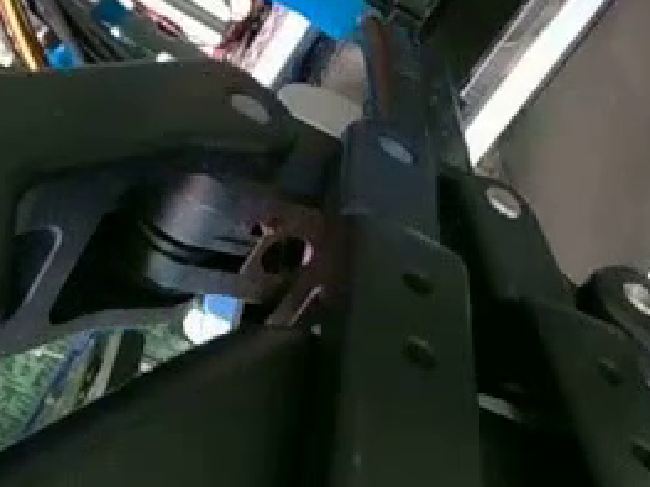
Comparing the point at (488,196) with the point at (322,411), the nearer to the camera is the point at (322,411).
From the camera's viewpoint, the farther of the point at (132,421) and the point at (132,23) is the point at (132,23).
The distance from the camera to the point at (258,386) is 0.08 m.
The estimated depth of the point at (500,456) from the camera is 0.09 m.
